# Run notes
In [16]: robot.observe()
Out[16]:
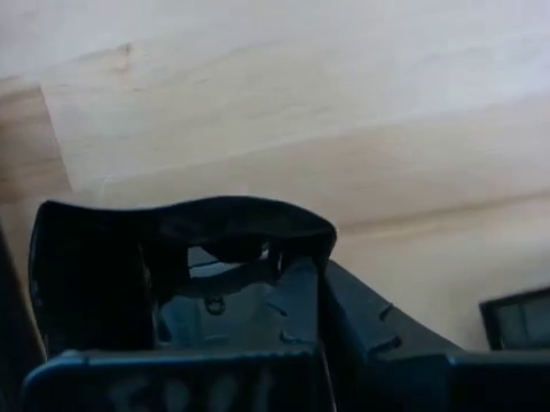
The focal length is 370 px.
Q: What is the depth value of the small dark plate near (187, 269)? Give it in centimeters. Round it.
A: 12 cm
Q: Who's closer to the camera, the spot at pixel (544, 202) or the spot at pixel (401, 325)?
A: the spot at pixel (401, 325)
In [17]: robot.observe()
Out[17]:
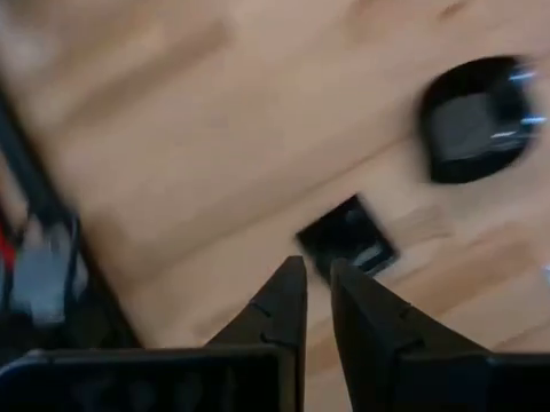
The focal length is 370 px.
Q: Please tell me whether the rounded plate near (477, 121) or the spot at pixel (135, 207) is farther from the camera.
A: the spot at pixel (135, 207)
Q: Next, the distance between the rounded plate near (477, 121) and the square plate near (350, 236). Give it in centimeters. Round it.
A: 13 cm
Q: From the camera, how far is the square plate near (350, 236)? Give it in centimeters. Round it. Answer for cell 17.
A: 30 cm
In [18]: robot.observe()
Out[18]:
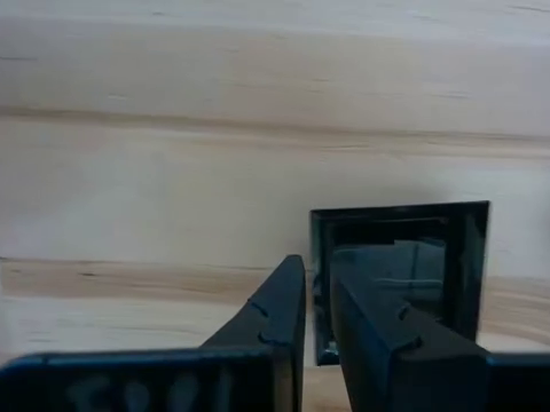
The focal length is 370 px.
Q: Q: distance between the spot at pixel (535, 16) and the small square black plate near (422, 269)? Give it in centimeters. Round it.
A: 9 cm
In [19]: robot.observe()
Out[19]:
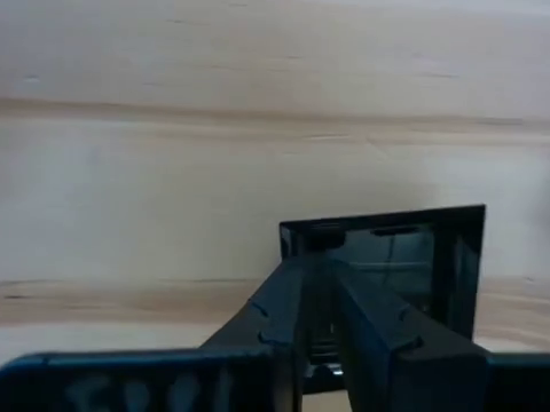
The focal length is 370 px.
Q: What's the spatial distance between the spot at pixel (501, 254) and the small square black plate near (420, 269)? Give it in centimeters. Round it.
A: 3 cm
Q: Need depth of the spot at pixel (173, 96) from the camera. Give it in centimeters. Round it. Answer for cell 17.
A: 32 cm
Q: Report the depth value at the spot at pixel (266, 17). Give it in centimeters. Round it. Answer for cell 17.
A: 31 cm
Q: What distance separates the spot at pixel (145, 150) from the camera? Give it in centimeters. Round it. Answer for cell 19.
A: 11 cm
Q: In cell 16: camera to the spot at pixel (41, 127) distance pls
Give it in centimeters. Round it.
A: 14 cm
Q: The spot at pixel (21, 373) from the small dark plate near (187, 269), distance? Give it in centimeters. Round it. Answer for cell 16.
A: 8 cm
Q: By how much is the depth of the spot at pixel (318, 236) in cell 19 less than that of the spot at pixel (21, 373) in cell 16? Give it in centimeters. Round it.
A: 3 cm
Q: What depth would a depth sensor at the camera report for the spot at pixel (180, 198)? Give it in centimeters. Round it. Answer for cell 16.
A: 13 cm
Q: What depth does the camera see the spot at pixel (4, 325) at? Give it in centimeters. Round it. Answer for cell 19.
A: 13 cm
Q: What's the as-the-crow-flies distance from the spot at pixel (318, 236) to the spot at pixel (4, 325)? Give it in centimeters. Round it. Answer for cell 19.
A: 11 cm
